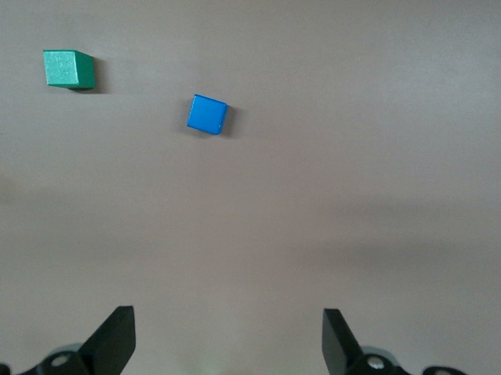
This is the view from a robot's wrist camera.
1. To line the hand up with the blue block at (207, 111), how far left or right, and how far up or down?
2.1 inches to the left and 6.1 inches up to line up with the blue block at (207, 111).
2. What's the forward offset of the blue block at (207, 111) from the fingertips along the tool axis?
The blue block at (207, 111): 13.3 inches.
